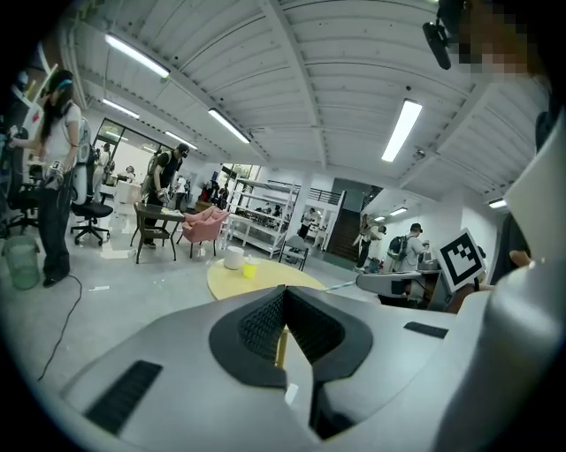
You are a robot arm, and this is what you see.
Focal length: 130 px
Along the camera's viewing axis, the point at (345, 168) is 341 cm out.
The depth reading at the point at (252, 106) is 207 cm.
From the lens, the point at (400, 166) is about 235 cm away.
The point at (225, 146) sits 423 cm from the camera.
